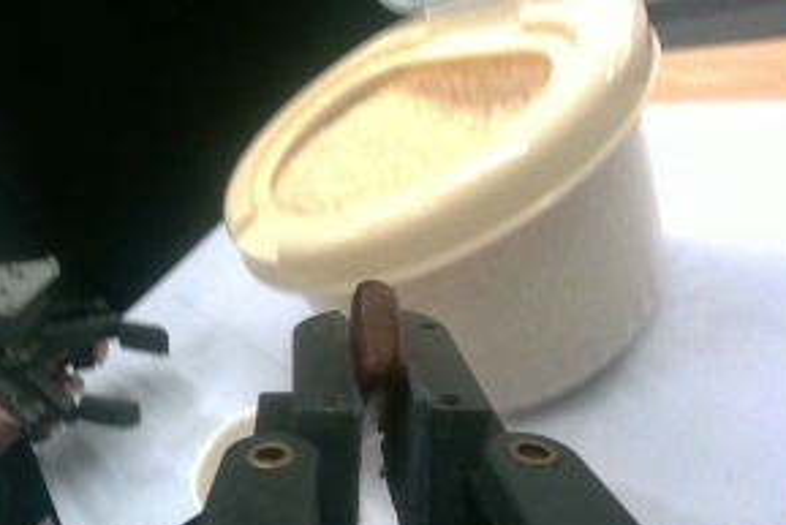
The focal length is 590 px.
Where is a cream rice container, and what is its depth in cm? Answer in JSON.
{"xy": [477, 191], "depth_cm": 20.0}
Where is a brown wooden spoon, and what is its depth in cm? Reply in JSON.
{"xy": [376, 330], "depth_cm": 9.4}
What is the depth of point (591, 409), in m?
0.29
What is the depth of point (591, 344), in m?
0.26
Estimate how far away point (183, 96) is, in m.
1.24
